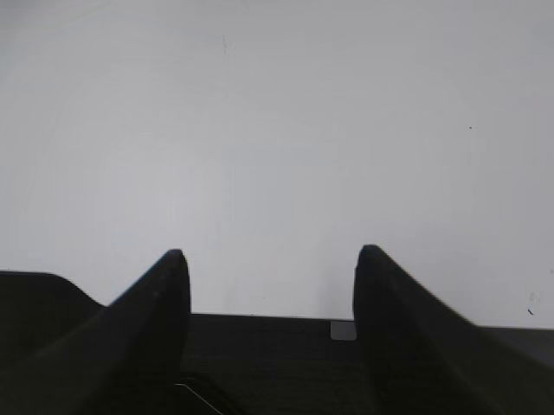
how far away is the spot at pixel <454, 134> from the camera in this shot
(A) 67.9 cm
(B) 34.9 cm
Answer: (B) 34.9 cm
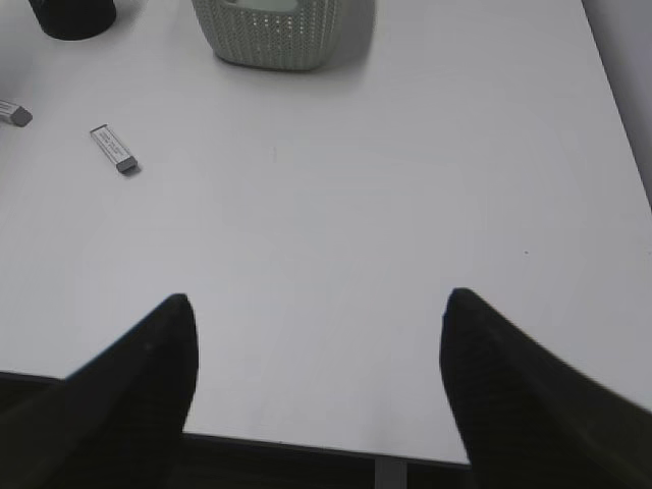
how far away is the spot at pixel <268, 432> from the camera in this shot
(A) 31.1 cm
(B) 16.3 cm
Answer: (A) 31.1 cm
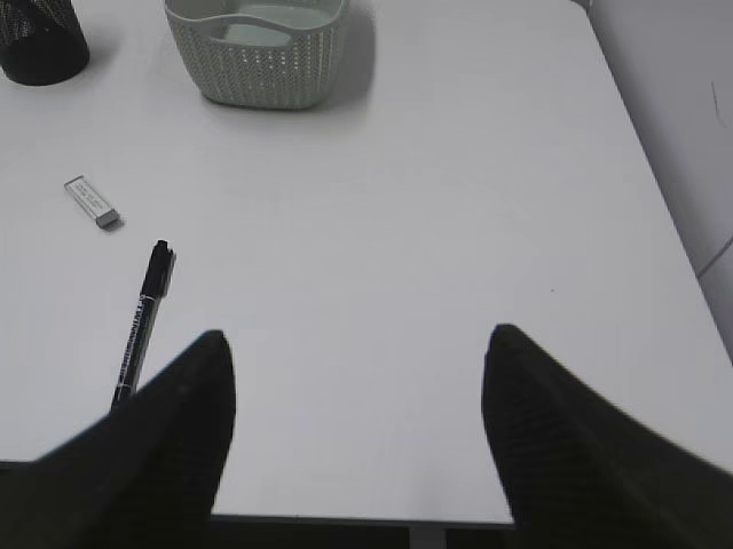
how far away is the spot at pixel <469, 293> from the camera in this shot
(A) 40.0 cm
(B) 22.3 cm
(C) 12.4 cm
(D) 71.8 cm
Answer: (A) 40.0 cm
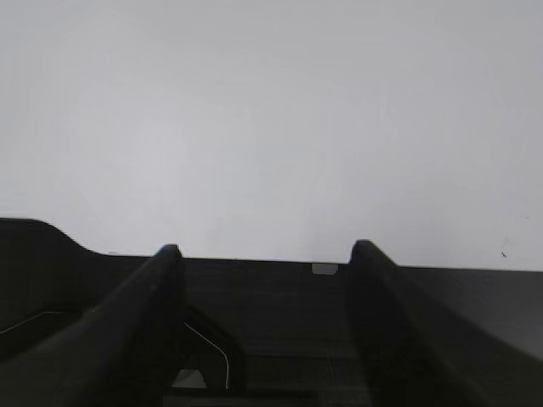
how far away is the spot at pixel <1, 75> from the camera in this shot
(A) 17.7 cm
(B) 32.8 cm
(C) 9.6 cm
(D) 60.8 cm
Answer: (B) 32.8 cm
